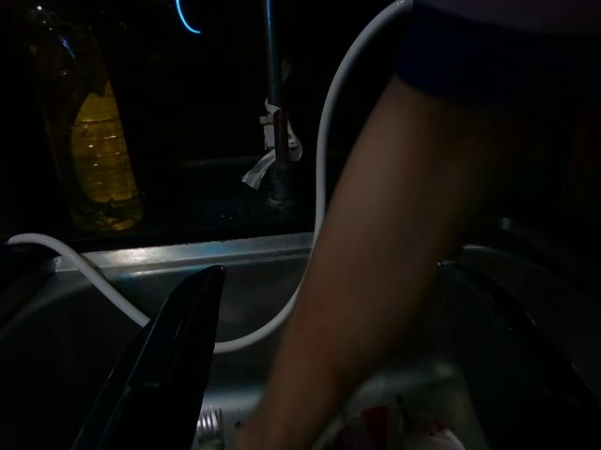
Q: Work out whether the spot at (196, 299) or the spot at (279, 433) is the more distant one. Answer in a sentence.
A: Between the spot at (196, 299) and the spot at (279, 433), the more distant from the lens is the spot at (279, 433).
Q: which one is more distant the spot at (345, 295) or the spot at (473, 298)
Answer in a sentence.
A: Of the spot at (345, 295) and the spot at (473, 298), the one with the larger depth is the spot at (345, 295).
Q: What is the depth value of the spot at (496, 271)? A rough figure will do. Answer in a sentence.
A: Looking through the camera, the spot at (496, 271) is about 42 centimeters away.
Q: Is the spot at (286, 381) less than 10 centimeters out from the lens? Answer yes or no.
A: No
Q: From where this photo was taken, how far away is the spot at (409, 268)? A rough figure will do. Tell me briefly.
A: The depth of the spot at (409, 268) is 19 centimeters.
